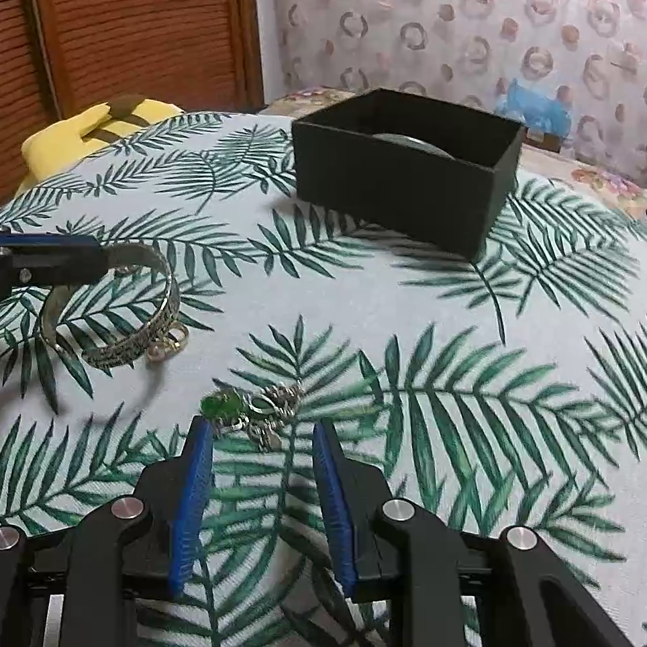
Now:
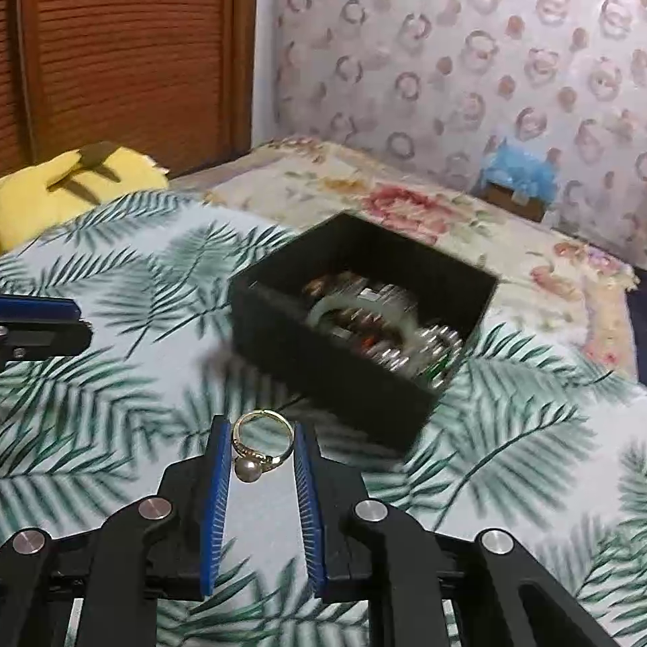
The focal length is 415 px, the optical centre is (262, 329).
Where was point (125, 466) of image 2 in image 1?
[210, 284]
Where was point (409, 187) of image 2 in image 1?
hidden
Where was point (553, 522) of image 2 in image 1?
[620, 317]
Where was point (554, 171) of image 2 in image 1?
[565, 107]
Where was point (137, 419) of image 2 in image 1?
[217, 250]
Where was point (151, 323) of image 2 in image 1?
[215, 189]
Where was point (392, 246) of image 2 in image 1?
[426, 111]
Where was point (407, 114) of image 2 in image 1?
[415, 63]
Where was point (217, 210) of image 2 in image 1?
[258, 116]
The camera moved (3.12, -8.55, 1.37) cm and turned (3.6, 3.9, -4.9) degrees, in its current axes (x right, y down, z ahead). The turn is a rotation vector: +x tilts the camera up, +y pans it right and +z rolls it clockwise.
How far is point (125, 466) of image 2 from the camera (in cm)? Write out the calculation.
Match in image 1: (210, 284)
Lens distortion: too large to triangulate
Estimated depth ~ 20.2 cm
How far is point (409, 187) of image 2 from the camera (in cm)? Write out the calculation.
Match in image 1: hidden, so can't triangulate
Estimated depth ~ 122.6 cm
